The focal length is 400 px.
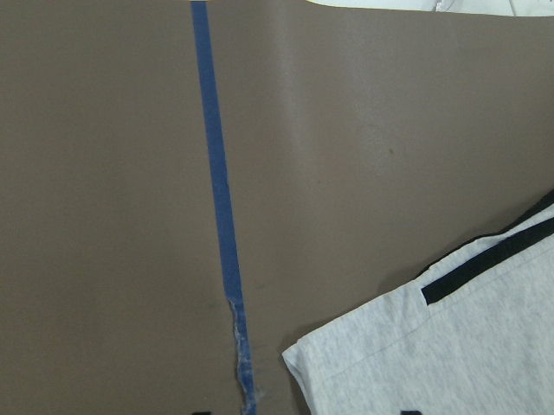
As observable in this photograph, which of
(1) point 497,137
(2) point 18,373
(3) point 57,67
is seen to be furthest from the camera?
(1) point 497,137

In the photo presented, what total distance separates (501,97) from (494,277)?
14.6cm

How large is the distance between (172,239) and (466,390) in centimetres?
20.3

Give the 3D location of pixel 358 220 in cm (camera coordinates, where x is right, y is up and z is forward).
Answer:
(5.3, -0.7, 26.3)

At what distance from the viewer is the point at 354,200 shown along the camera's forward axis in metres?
0.27

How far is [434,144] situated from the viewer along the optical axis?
11.49 inches

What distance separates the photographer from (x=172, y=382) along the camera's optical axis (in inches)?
8.40

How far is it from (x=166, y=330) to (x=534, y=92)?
334 millimetres

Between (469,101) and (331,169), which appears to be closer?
(331,169)

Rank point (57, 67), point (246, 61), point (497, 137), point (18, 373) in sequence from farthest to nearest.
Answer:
point (497, 137)
point (246, 61)
point (57, 67)
point (18, 373)

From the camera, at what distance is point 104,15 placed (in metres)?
0.25

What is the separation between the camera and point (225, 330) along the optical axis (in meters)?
0.23

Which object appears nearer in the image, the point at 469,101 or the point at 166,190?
the point at 166,190

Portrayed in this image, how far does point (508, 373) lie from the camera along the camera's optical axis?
0.857ft

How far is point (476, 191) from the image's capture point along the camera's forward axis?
0.29 m

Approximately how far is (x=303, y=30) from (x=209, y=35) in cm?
6.8

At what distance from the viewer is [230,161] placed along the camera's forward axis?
0.25m

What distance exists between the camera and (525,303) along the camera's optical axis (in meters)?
0.28

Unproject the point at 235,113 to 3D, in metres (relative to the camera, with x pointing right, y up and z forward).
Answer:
(-0.027, 0.062, 0.259)

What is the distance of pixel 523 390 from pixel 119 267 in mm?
265

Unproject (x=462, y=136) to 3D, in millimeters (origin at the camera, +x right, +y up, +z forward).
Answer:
(138, 55, 300)

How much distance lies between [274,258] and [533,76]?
0.27m

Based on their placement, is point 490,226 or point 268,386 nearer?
point 268,386
